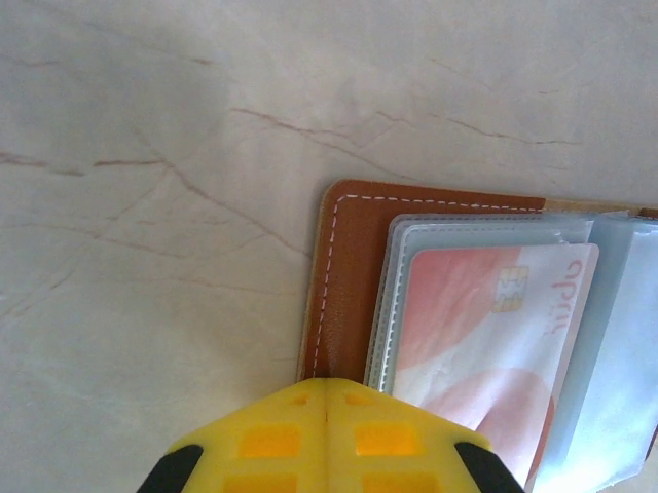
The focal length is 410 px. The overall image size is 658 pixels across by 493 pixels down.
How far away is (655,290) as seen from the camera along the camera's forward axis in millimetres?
116

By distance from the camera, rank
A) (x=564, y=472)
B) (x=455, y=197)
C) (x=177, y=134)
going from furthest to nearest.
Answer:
1. (x=564, y=472)
2. (x=455, y=197)
3. (x=177, y=134)

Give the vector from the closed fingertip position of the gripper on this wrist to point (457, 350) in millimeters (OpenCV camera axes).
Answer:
(30, -11, 0)

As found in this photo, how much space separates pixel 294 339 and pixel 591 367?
0.089m

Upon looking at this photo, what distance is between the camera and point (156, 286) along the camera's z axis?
0.073 m

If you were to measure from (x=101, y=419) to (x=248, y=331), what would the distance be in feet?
0.105

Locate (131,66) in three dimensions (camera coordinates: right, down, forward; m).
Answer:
(-0.030, -0.028, 0.062)

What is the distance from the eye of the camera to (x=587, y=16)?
93 mm

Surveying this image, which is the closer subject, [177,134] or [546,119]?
[177,134]

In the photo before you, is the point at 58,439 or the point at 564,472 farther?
the point at 564,472

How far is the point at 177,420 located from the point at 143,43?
7.1 cm

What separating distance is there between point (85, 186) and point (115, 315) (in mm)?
23

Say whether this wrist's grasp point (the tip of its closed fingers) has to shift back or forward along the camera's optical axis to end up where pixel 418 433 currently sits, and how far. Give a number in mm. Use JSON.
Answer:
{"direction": "back", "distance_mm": 26}

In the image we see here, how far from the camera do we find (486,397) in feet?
0.332

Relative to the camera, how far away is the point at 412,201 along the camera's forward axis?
8.6 cm

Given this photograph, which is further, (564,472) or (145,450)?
(564,472)

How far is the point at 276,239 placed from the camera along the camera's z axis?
80 millimetres

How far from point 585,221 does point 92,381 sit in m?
0.115

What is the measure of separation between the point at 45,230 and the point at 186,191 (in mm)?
23

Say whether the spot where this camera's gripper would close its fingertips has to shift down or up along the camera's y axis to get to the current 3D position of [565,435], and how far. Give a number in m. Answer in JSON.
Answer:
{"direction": "down", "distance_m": 0.023}

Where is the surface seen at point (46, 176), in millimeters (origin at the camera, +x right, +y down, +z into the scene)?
(-43, -11, 61)

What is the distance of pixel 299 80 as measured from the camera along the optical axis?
0.072 metres

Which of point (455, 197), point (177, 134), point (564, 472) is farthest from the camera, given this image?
point (564, 472)

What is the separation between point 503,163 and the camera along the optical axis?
97 millimetres

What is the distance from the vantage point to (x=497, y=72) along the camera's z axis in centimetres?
8.8

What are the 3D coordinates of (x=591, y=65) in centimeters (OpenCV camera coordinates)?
(6.6, -4.5, 9.8)

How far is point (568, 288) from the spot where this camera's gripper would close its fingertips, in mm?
66
